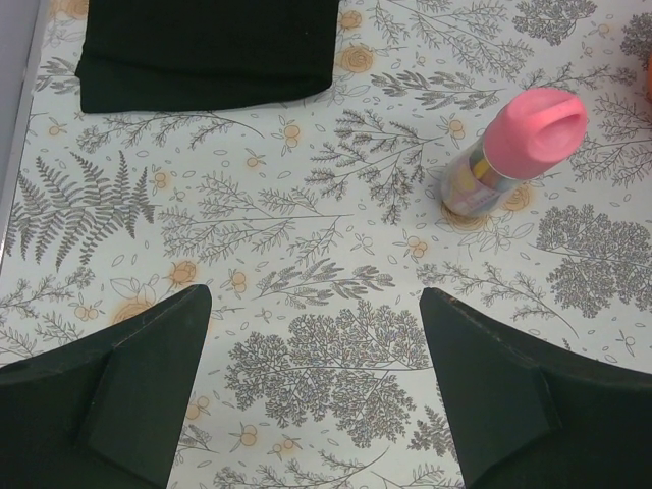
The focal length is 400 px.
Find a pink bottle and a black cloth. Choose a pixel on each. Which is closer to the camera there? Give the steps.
Pink bottle: pixel (537, 131), depth ≈ 19.7 cm
Black cloth: pixel (155, 55), depth ≈ 33.7 cm
Compare the depths: 19.7 < 33.7
Closer to the camera: pink bottle
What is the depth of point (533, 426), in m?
0.074
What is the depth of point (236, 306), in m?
0.315
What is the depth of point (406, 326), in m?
0.309
